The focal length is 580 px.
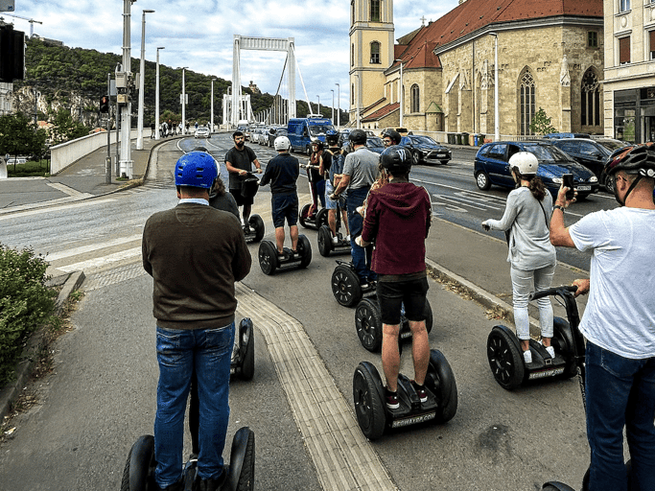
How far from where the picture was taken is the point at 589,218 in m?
2.60

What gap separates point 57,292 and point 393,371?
167 inches

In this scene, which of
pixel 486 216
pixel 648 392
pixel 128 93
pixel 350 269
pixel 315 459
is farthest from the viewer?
pixel 128 93

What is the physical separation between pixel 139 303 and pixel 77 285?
1.37 m

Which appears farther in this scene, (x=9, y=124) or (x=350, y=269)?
(x=9, y=124)

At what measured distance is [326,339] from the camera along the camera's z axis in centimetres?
581

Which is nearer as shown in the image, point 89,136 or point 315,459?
point 315,459

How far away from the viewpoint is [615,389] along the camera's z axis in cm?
254

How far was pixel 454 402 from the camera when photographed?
154 inches

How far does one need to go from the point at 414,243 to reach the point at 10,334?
325cm

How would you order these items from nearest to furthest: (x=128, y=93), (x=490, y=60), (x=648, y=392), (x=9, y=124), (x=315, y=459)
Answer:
(x=648, y=392), (x=315, y=459), (x=128, y=93), (x=9, y=124), (x=490, y=60)

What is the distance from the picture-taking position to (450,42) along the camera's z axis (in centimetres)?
5871

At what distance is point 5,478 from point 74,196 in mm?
16405

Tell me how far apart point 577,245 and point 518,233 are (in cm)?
198

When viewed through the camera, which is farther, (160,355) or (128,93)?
(128,93)

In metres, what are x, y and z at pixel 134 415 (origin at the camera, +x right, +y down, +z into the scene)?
(-1.43, 1.26, 4.24)

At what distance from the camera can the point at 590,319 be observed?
2.67 m

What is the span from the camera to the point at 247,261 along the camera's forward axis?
2992 mm

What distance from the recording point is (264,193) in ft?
61.1

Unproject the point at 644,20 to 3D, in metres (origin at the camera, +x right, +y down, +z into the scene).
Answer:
(18.31, -12.98, 33.83)

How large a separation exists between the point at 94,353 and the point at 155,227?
3.23m

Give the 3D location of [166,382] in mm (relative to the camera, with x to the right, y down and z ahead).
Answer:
(-799, 678, 2846)

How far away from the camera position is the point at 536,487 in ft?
11.0
